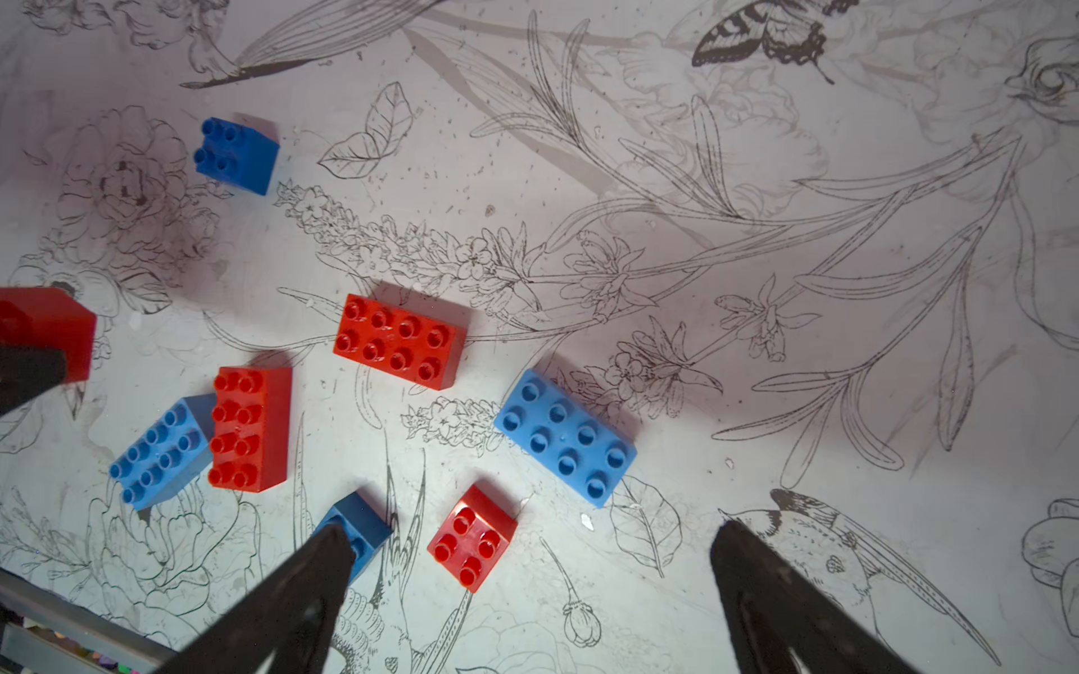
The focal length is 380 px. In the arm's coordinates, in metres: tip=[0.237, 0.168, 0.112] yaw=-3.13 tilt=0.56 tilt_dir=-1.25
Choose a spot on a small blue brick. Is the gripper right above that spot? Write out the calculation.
Small blue brick: at (545, 422)
Spot straight below the gripper: (566, 458)
Gap right in the image ~ -0.010 m
Gap up in the image ~ 0.015 m
Image right, in the arm's axes = (cos(yaw), sin(yaw)) = (cos(-3.13), sin(-3.13)) = (-1.000, -0.012)
Image up, in the arm's axes = (-sin(yaw), cos(yaw)) = (0.012, -1.000)
Move = gap right * image right + gap up * image up = -0.010 * (-1.000, -0.012) + 0.015 * (0.012, -1.000) = (0.010, -0.015) m
Target = tip + move = (0.237, 0.168) + (0.010, -0.015) = (0.247, 0.153) m
Length of the move = sqrt(0.010**2 + (-0.015)**2) = 0.018 m
Lined up (within 0.02 m)? 0.018 < 0.02, so yes
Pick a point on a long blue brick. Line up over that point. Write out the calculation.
Long blue brick: at (166, 457)
Spot straight below the gripper: (566, 458)
Gap right in the image ~ -0.231 m
Gap up in the image ~ -0.011 m
Image right, in the arm's axes = (cos(yaw), sin(yaw)) = (cos(-3.13), sin(-3.13)) = (-1.000, -0.012)
Image up, in the arm's axes = (-sin(yaw), cos(yaw)) = (0.012, -1.000)
Move = gap right * image right + gap up * image up = -0.231 * (-1.000, -0.012) + (-0.011) * (0.012, -1.000) = (0.231, 0.014) m
Target = tip + move = (0.237, 0.168) + (0.231, 0.014) = (0.468, 0.182) m
Length of the move = sqrt(0.231**2 + 0.014**2) = 0.231 m
Lined up before the move (within 0.02 m)? 0.231 >= 0.02, so no
